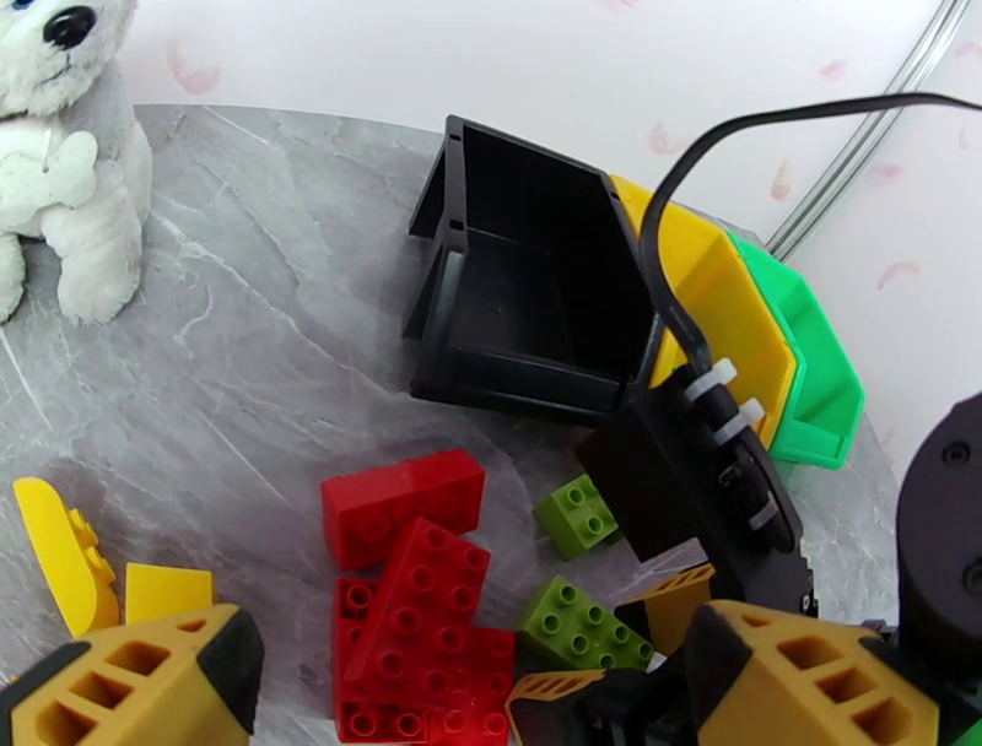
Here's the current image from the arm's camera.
[INFO] the yellow bin at (707, 273) L/R: right
[INFO] fingertips → the green brick at (575, 517) (centimetres): 15
[INFO] left or right the black bin at (533, 322): right
[INFO] tool tip to the yellow bin at (707, 273) along axis (centimetres): 32
